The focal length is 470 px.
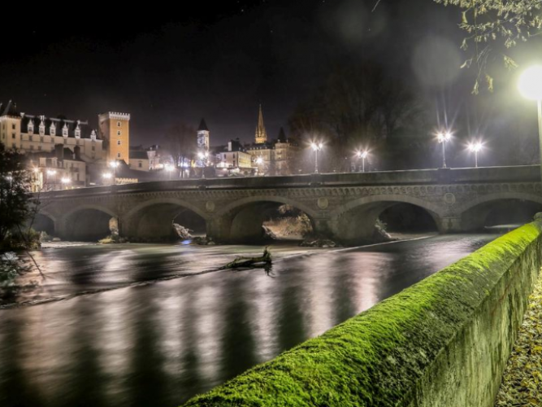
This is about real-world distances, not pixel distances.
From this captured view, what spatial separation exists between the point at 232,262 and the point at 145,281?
488 cm

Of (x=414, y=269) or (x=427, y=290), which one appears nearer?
(x=427, y=290)

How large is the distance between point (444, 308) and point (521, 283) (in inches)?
179

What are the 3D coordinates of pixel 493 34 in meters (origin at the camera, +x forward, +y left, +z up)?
(9.22, -4.40, 3.33)

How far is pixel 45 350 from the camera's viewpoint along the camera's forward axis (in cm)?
1060

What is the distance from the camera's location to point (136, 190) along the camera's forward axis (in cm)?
4529

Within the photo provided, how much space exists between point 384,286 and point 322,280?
9.39 feet

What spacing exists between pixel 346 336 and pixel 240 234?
3937 centimetres

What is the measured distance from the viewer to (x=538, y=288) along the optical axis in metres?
9.59

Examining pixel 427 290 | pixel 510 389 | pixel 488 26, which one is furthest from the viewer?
pixel 488 26

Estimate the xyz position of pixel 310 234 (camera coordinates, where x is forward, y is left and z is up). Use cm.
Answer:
(3660, -306, -245)

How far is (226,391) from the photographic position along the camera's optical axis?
2191mm

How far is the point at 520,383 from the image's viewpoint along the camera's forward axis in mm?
5450

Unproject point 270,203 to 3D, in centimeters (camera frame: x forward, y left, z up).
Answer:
(4169, 7, 4)

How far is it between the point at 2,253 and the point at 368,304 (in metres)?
28.7

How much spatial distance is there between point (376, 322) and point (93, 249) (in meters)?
40.2

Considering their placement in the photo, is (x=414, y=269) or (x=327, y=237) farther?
(x=327, y=237)

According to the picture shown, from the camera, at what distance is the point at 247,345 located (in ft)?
34.7

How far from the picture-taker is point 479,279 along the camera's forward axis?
17.2 feet

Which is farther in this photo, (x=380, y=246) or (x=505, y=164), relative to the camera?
(x=505, y=164)

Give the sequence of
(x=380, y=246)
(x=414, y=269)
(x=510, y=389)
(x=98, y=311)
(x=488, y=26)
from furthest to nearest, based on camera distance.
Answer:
1. (x=380, y=246)
2. (x=414, y=269)
3. (x=98, y=311)
4. (x=488, y=26)
5. (x=510, y=389)

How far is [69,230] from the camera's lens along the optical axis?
53873mm

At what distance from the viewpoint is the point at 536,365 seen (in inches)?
232
